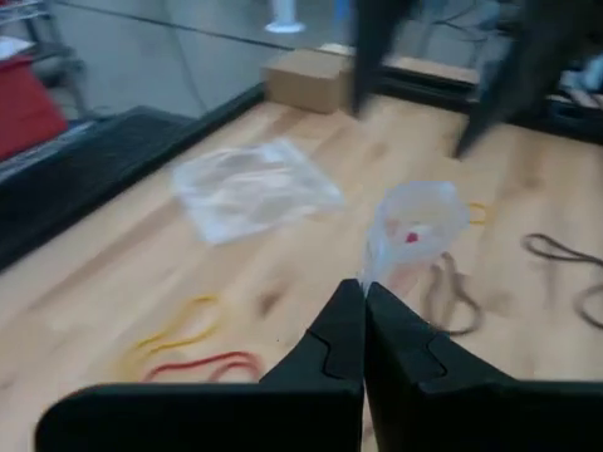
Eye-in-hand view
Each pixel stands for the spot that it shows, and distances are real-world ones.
Measured point to point, pixel (563, 320) and pixel (264, 25) are 377.4 cm apart.
Measured point to point, pixel (373, 161) and pixel (195, 79) are 252.1 cm apart.
Measured point to point, pixel (572, 152) and pixel (363, 201) are 30.1 cm apart.
Between pixel (572, 152) and pixel (195, 79), the object deeper in the scene is pixel (195, 79).
